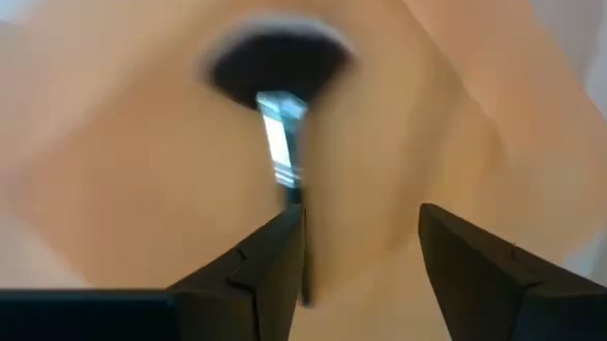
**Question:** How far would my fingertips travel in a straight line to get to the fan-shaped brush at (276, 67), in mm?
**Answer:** 97

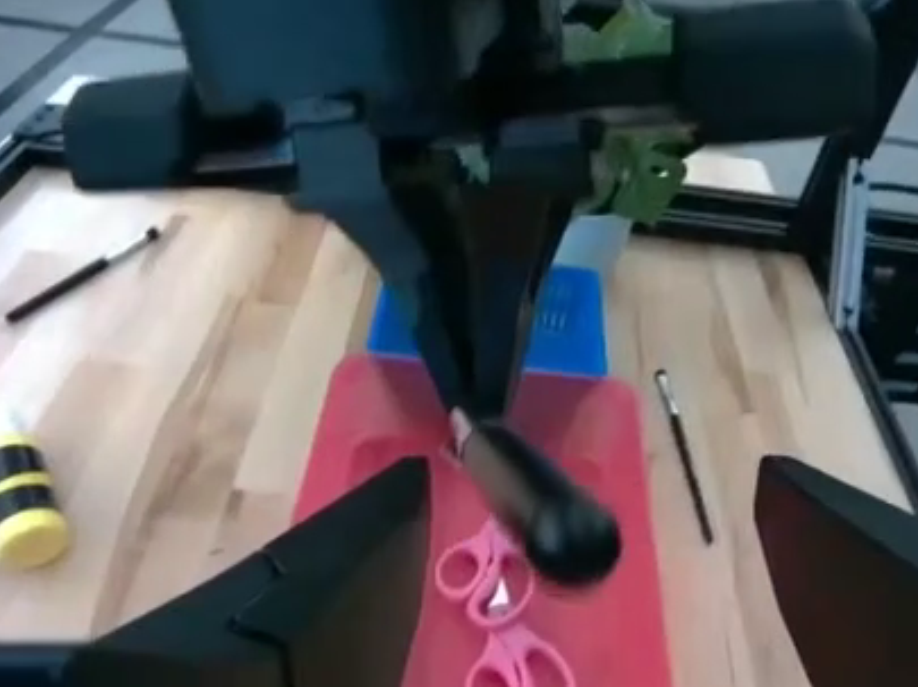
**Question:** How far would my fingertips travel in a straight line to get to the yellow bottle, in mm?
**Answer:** 397

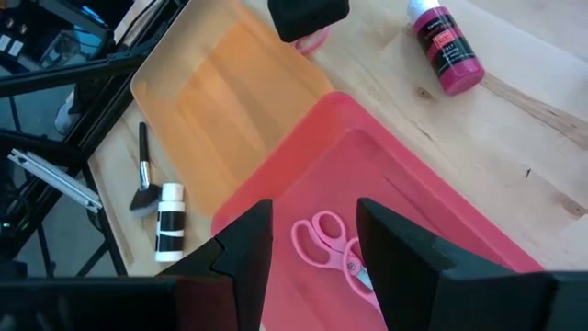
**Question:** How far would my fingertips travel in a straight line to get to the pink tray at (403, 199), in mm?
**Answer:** 192

